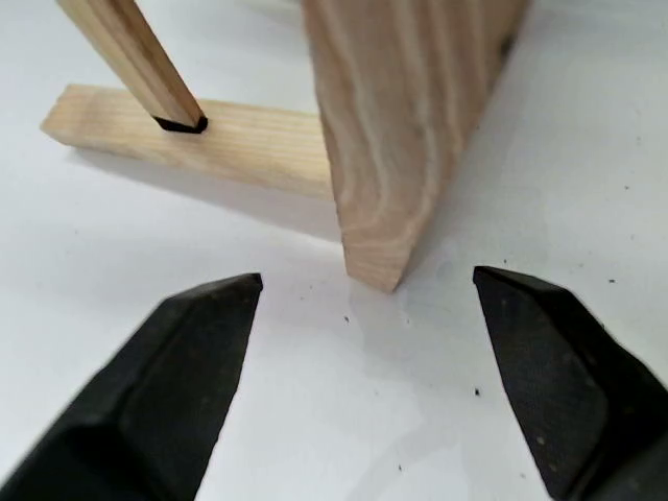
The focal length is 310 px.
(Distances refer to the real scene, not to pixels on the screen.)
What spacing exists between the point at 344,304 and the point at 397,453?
2.47 inches

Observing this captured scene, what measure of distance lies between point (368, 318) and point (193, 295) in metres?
0.088

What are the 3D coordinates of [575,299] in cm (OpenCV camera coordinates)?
(5.0, 0.7, 6.8)

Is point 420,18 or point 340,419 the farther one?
point 340,419

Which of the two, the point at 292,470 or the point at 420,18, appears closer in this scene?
the point at 420,18

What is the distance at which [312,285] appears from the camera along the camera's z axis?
0.494 ft

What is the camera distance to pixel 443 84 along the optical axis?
53 mm

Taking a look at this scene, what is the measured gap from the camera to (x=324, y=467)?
124mm

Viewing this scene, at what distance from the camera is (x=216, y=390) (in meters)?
0.073

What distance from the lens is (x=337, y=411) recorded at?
13.0 centimetres

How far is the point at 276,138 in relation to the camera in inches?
6.31

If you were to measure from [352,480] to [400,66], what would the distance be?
5.31 inches

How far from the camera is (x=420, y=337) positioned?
0.452 feet

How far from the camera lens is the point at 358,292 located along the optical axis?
14.7 centimetres

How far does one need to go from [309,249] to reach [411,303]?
0.184 feet

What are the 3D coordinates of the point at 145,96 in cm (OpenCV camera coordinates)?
(-9.6, -8.2, 15.4)

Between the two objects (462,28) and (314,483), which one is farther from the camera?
(314,483)
